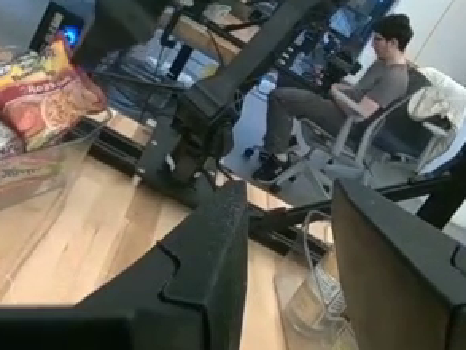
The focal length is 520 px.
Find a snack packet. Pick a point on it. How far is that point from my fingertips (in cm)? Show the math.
Where the fingertips would meet: at (297, 203), depth ≈ 11.0 cm
Snack packet: at (43, 93), depth ≈ 55.1 cm
Ahead = object depth - fingertip depth = 55.1 - 11.0 = 44.1 cm
Right of the fingertips ≈ -23.1 cm
Down from the fingertips ≈ -4.1 cm
Distance = √(ahead² + right² + down²) = √(44.1² + (-23.1)² + (-4.1)²) = 50.0 cm
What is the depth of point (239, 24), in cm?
216.2
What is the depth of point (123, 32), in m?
0.51
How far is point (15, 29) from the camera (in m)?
3.37
